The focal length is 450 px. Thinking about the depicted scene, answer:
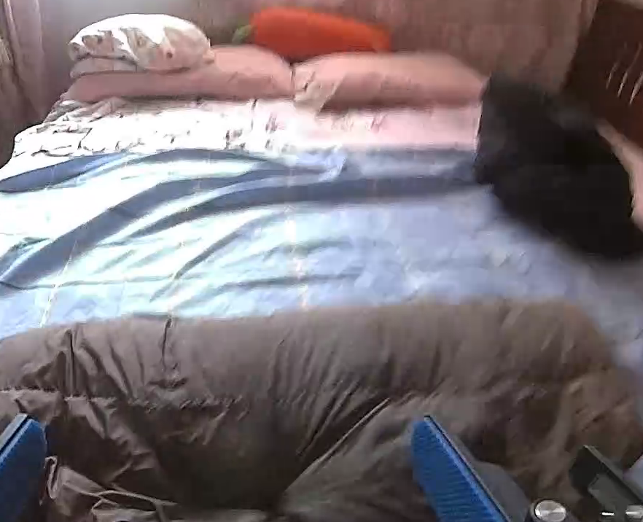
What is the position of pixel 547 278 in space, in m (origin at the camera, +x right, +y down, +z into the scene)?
(0.350, 0.020, 0.625)

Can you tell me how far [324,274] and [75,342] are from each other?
1.104 ft

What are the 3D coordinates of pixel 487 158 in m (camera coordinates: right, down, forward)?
(0.308, -0.185, 0.764)

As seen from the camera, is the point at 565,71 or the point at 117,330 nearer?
the point at 117,330

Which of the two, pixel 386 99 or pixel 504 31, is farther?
pixel 504 31

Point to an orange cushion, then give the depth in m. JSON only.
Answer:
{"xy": [321, 30], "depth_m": 1.343}

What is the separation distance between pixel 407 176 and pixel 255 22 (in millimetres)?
895

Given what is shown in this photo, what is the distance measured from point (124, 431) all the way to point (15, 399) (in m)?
0.083

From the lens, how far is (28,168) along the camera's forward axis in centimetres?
75.9

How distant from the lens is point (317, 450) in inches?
10.22

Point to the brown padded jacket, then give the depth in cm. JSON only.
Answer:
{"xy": [285, 469], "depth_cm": 25.5}

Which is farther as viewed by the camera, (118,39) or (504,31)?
(504,31)

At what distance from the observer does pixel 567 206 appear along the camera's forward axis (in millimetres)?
675

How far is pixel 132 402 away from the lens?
26.3 centimetres

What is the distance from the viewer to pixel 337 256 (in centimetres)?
60.5

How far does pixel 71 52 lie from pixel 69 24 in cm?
32.4

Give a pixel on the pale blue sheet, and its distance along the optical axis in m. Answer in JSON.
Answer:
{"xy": [197, 257], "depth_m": 0.566}

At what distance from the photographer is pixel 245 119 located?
103.4 cm

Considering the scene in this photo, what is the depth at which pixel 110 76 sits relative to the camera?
1093mm

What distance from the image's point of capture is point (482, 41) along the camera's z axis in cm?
153.6

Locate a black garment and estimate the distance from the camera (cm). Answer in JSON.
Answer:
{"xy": [555, 177], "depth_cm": 68.2}
